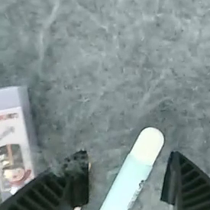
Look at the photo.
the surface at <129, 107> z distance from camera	16.1 centimeters.
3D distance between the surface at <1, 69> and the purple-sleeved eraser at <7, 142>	3.9 centimeters.
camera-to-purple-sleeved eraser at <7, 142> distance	15.2 centimeters.
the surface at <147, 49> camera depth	16.1 centimeters.
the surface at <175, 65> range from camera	15.9 centimeters.
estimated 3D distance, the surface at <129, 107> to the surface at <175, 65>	2.9 centimeters.
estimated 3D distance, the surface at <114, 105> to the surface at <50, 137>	3.5 centimeters.
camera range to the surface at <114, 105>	16.2 centimeters.
